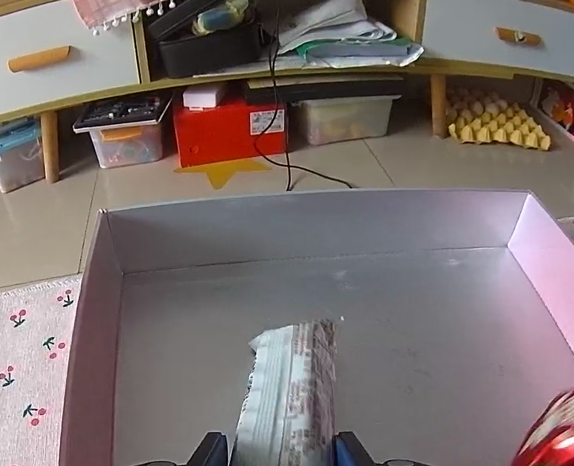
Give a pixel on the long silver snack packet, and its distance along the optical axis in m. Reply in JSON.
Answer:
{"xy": [294, 402], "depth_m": 0.138}

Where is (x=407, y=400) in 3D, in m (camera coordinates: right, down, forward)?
(0.055, 0.074, 0.209)

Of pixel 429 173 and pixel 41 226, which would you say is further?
pixel 429 173

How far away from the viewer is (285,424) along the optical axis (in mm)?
133

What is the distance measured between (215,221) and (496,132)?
104.7 cm

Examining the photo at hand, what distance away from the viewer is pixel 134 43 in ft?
2.70

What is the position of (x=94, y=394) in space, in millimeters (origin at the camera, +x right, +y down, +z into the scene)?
(-77, 62, 178)

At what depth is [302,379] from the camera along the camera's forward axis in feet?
0.48

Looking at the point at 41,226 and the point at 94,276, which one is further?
the point at 41,226

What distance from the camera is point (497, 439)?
0.631 feet

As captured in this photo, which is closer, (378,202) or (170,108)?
(378,202)

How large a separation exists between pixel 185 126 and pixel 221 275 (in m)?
0.74

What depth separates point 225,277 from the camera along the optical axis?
0.862 ft

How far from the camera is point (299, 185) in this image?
943 mm

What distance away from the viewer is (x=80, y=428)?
0.504 ft

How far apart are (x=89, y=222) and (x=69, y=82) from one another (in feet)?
0.90

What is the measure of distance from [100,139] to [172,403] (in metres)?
0.86

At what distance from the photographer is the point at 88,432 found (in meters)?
0.16
